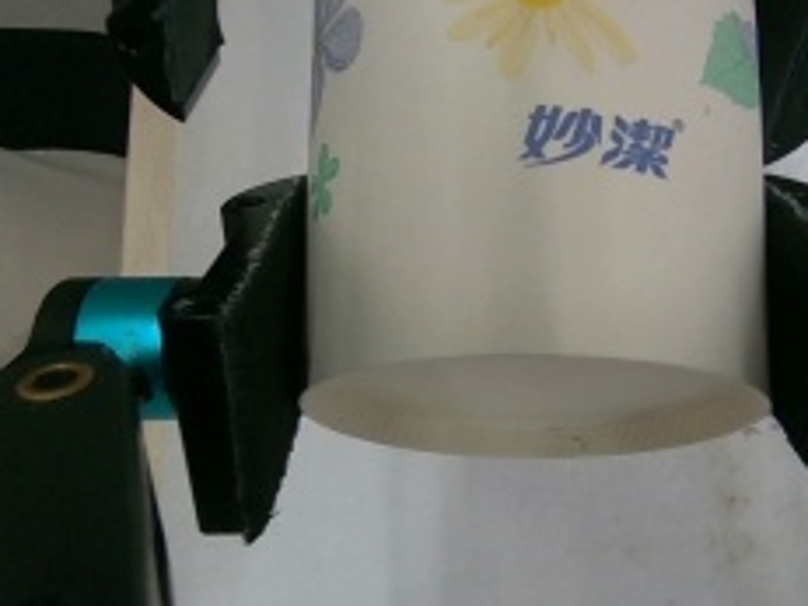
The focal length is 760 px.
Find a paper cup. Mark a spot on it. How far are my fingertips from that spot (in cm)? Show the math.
Where the fingertips would meet: pixel (524, 330), depth ~ 11.2 cm
Paper cup: pixel (540, 152), depth ~ 6.9 cm
Forward = object depth - fingertip depth = 6.9 - 11.2 = -4.3 cm
Right of the fingertips ~ -0.2 cm
Down from the fingertips ~ -1.9 cm
Distance = sqrt(forward**2 + right**2 + down**2) = sqrt((-4.3)**2 + (-0.2)**2 + (-1.9)**2) = 4.7 cm
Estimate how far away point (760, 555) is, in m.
0.193
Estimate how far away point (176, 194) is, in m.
0.212
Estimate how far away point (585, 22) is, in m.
0.071
